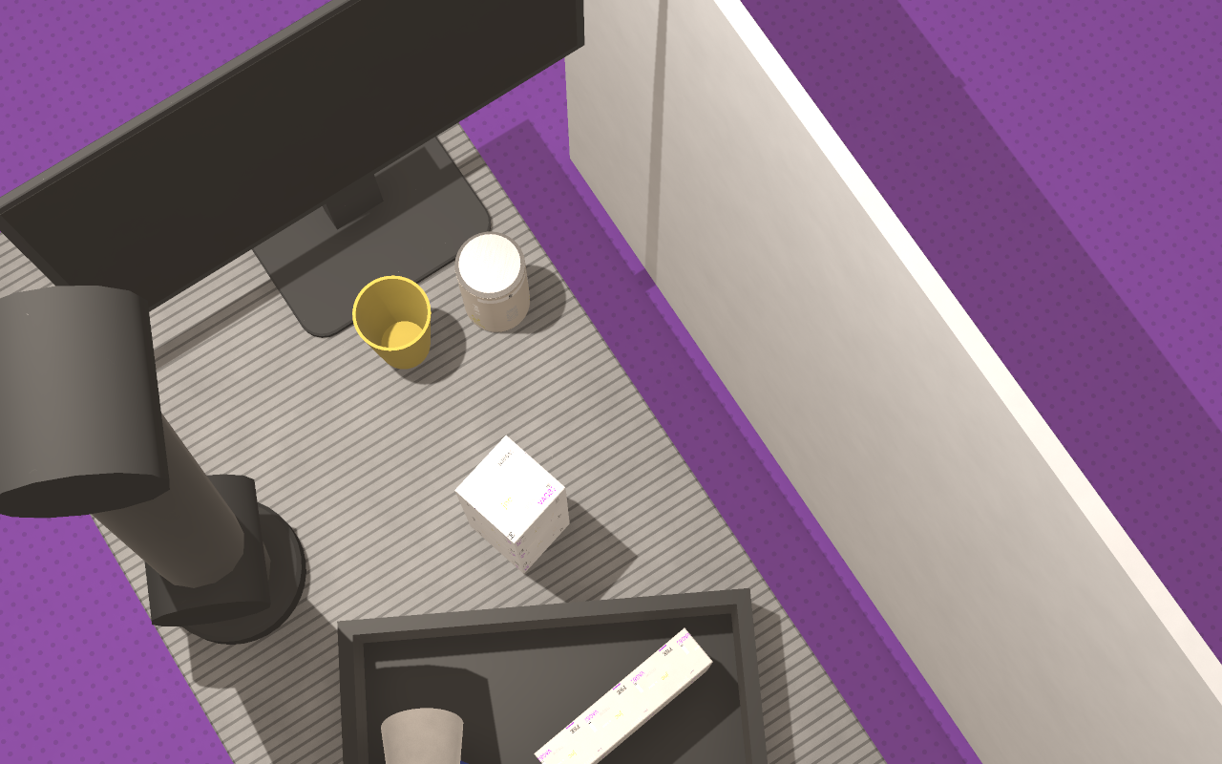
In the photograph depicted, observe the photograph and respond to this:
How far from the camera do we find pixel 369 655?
165.2 cm

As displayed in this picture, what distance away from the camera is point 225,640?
5.335ft

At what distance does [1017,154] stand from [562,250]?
0.689m

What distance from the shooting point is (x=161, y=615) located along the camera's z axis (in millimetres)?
1486

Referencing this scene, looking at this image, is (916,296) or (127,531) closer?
(127,531)

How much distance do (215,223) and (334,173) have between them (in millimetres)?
125

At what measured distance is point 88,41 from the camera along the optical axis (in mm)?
2610

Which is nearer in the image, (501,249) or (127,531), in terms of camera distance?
(127,531)

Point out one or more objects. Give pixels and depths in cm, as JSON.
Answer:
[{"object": "cup", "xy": [394, 320], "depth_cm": 172.7}]

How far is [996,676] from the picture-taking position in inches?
79.64

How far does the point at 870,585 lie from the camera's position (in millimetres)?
2359

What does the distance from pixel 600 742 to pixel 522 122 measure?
126.1 cm

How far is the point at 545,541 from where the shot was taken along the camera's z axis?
5.370 ft

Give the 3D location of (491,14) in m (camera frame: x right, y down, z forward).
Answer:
(-0.105, -0.320, 1.514)

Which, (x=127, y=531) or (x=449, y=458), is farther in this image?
(x=449, y=458)

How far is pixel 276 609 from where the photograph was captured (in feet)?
5.350

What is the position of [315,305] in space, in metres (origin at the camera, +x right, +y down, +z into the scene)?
(-0.295, -0.077, 1.731)

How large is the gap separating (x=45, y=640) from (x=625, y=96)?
1.105m
